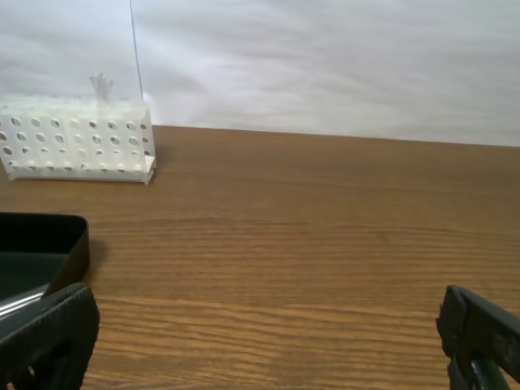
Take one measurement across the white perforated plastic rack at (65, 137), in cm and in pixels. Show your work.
Real span ≈ 10.2 cm
Edges: (68, 178), (70, 98)
Apparent span = √((70 - 68)² + (178 - 98)²) = 80 px
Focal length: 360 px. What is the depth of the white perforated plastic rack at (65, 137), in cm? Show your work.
Distance from the camera = focal length × real span / apparent span = 360 × 10.2 / 80 = 45.9 cm
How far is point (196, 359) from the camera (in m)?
0.263
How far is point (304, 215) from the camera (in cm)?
42.6
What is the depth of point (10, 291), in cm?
30.3
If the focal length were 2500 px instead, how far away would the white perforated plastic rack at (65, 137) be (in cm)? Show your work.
Distance from the camera = focal length × real span / apparent span = 2500 × 10.2 / 80 = 318.8 cm
